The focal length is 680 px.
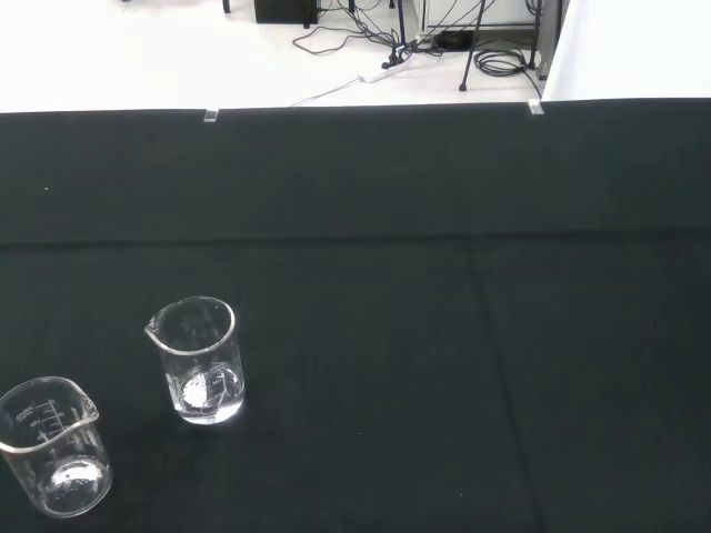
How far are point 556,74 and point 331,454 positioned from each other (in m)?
1.629

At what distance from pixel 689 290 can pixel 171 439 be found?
553 mm

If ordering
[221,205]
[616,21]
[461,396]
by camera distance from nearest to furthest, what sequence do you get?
[461,396], [221,205], [616,21]

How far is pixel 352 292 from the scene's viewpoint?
2.406ft

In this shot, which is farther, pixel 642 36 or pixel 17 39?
pixel 17 39

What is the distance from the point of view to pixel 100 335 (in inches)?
26.92

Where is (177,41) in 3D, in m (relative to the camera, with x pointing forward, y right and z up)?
(2.913, -0.773, 0.965)

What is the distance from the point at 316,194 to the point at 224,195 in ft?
0.382

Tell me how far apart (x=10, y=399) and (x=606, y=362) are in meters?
0.523

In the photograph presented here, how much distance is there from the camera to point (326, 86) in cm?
263.1

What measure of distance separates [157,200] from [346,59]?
82.88 inches

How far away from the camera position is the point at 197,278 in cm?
74.9

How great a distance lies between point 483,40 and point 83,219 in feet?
8.126

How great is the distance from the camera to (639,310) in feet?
2.346

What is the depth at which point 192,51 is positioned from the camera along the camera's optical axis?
111.76 inches

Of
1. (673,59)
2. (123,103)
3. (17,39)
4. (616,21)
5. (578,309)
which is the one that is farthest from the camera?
(17,39)

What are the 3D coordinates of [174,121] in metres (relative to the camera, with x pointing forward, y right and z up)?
(1.017, -0.274, 0.218)

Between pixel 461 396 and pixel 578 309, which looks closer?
pixel 461 396

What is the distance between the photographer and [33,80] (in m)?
2.626

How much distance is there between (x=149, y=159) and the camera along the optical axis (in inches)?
36.85

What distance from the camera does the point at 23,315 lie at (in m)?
0.705

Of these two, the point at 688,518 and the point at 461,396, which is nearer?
the point at 688,518

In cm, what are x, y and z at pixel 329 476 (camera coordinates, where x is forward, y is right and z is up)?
(56.3, -2.4, -17.4)
